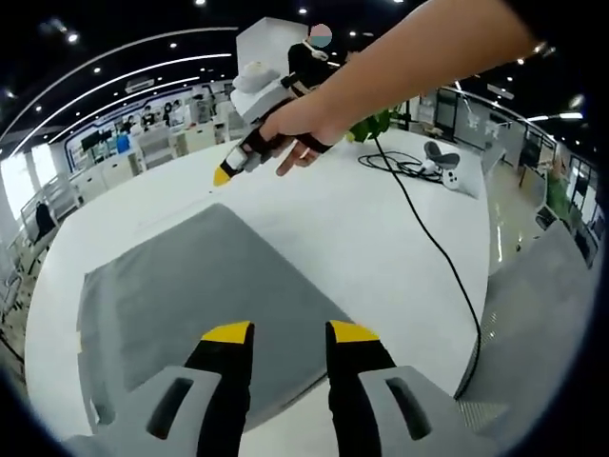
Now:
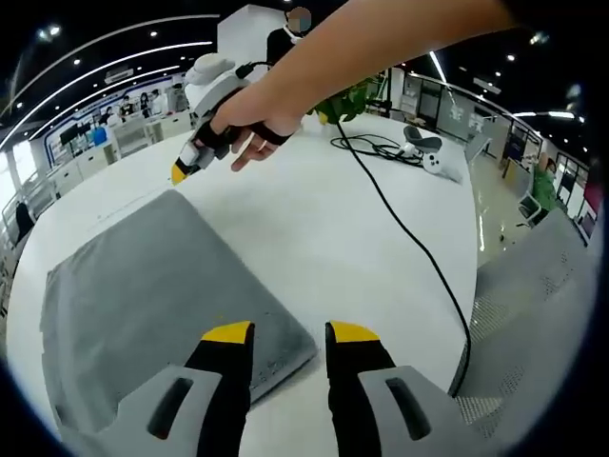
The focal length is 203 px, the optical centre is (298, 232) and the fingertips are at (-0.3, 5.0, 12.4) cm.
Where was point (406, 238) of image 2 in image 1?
[432, 247]
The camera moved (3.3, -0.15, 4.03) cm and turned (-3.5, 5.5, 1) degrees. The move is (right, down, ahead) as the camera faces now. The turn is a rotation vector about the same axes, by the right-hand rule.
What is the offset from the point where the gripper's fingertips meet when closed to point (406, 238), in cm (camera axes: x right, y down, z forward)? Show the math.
In image 1: (432, 247)
Lens distortion: too large to triangulate
Depth by eye ≈ 25.8 cm
Right of the camera ≈ 15.4 cm
Down from the camera ≈ 0.9 cm
From the fingertips = (right, down, depth) - fingertips = (15.4, 0.9, 25.8) - (-0.3, 5.0, 12.4) = (15.7, -4.1, 13.4) cm
Between the fingers? no
